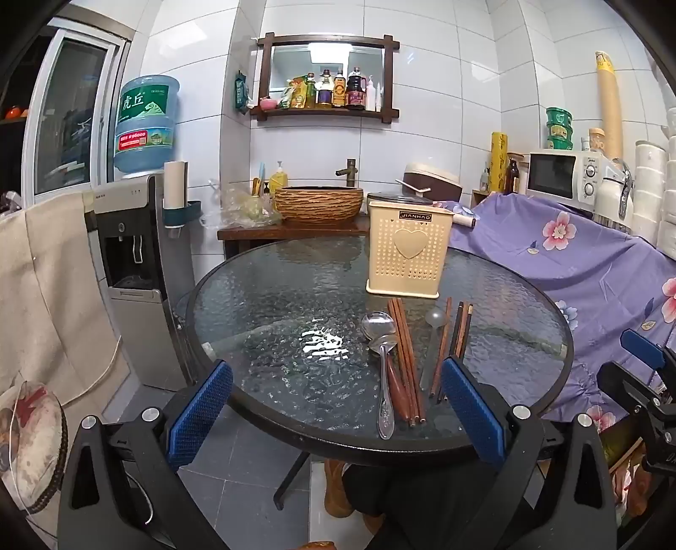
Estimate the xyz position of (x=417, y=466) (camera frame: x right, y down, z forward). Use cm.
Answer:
(7.0, 16.0, 18.0)

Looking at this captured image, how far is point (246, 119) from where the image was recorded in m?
1.087

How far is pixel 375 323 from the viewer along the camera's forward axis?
33.2 cm

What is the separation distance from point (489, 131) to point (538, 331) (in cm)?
144.0

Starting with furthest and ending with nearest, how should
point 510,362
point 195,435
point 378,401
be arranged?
point 510,362 > point 378,401 > point 195,435

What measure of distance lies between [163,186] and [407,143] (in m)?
1.205

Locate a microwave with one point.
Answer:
(562, 174)

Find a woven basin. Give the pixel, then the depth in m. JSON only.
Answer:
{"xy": [319, 203], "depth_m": 0.947}

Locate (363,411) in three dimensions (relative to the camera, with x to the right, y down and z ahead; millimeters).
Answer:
(25, 121, 226)

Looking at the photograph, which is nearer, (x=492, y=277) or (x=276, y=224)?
(x=492, y=277)

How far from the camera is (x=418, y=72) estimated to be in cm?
105.3

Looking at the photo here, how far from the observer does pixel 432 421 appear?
21.0 cm

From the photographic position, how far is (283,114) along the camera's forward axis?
112.5 cm

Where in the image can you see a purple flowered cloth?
[591,262]

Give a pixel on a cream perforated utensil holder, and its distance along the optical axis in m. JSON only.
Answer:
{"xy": [407, 254], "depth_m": 0.423}

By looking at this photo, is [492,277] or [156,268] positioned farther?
[156,268]

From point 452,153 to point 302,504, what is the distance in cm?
178.0

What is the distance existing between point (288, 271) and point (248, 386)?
0.342m

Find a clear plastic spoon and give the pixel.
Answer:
[435, 322]

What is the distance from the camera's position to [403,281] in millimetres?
447

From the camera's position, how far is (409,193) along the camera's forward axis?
3.624 ft

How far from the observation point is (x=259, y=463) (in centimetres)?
74.3

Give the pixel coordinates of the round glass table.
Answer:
[274,288]
